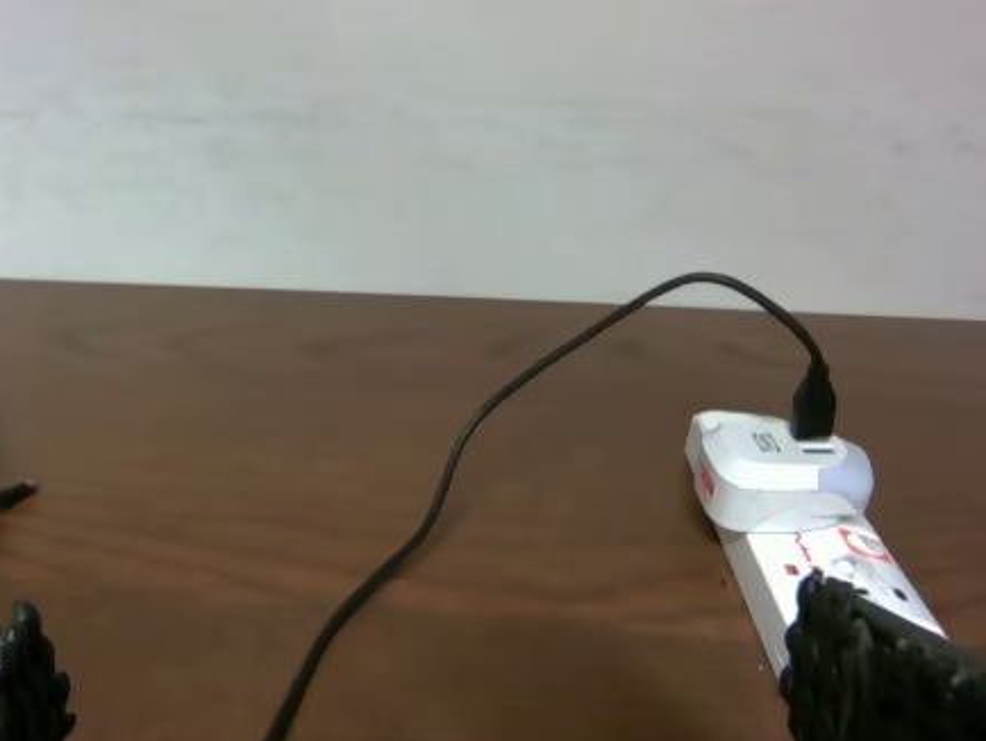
1. Would the gripper still be short of the spot at 814,535 after advancing 50 centimetres in the direction it points?
no
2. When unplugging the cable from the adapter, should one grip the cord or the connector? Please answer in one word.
Connector
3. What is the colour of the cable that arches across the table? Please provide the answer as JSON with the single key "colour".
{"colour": "black"}
4. Which way is the spot at 814,535, left or right of the gripper jaws?
right
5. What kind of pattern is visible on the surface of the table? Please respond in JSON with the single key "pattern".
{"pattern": "wood grain"}
